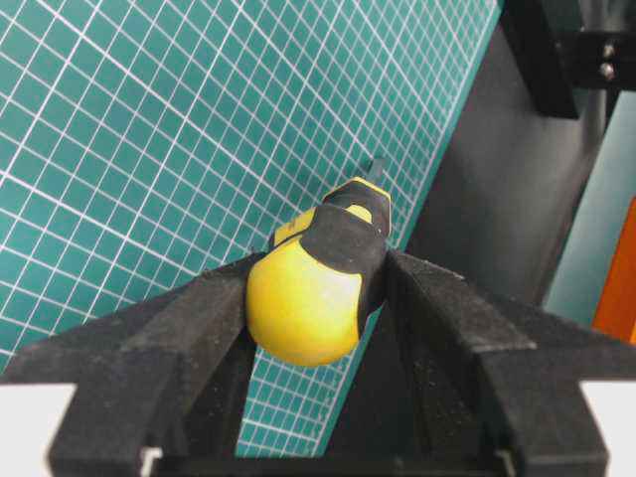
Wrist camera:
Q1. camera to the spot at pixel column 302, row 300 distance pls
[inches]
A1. 5 in.

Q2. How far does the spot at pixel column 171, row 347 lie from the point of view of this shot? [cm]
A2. 9 cm.

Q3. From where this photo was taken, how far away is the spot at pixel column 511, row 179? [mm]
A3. 459 mm.

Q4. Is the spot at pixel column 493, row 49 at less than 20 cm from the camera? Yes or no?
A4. No.

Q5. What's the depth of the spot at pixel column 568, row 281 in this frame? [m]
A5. 0.60 m.

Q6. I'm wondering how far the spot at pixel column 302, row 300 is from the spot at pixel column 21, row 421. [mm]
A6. 61 mm.

